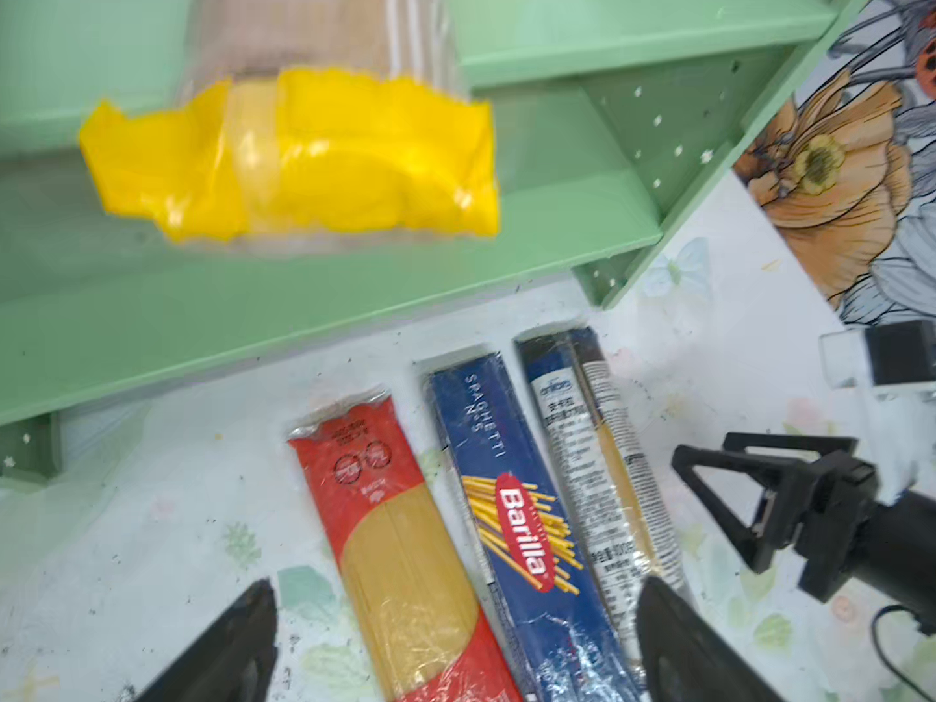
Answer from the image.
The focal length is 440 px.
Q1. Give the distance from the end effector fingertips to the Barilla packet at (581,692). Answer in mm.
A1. 272

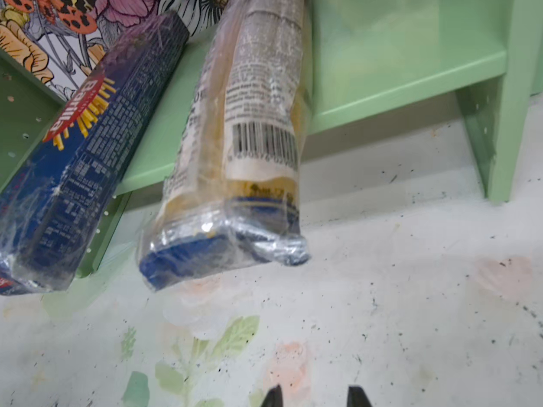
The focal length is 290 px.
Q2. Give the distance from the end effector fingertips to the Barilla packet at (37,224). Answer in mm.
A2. 195

